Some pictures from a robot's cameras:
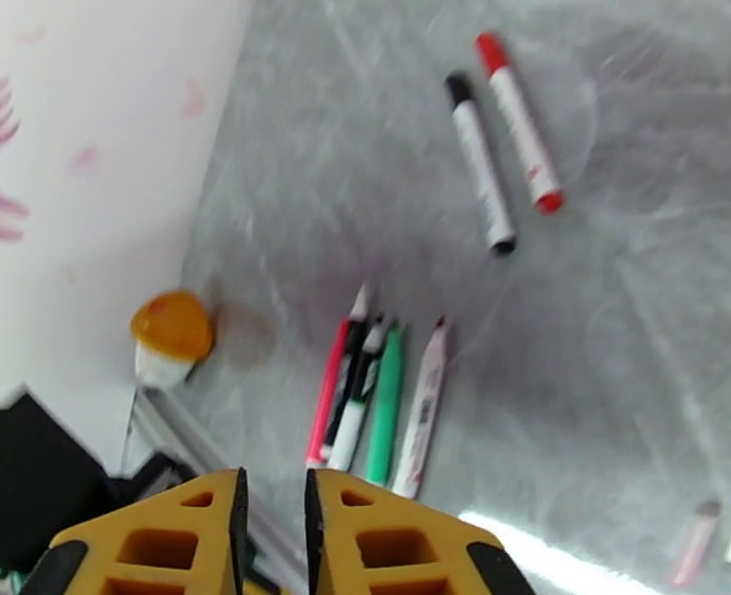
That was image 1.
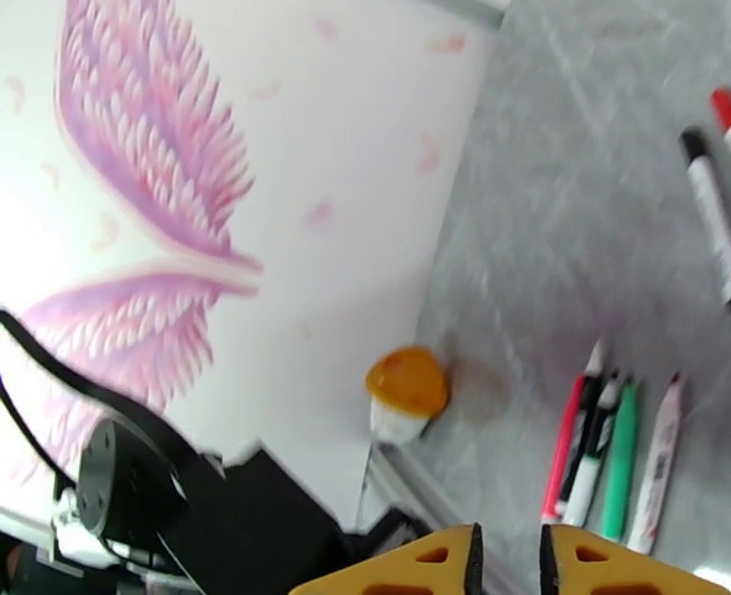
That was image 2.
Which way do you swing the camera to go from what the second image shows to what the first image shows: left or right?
Right.

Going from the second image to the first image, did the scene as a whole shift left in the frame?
Yes.

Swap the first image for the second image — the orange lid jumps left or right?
Right.

